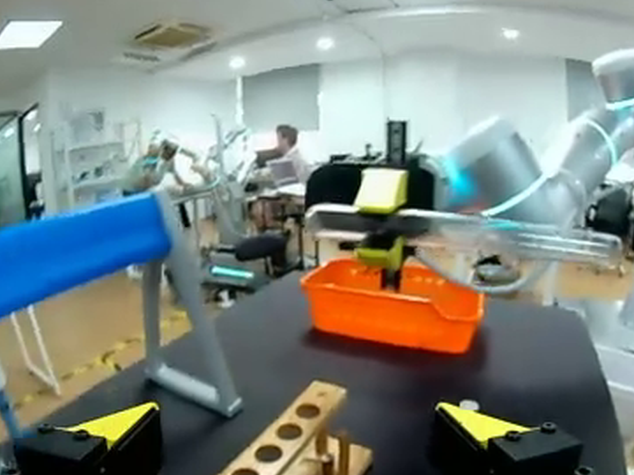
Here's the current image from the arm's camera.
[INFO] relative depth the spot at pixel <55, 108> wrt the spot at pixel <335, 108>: -1.88 metres.
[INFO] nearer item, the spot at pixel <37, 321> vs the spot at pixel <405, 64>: The spot at pixel <37, 321>.
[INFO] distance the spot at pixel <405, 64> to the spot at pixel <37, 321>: 5.37 metres.
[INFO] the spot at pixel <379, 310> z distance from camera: 0.56 metres.
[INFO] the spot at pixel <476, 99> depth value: 4.60 metres.
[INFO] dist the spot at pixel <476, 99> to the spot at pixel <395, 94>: 1.17 metres.
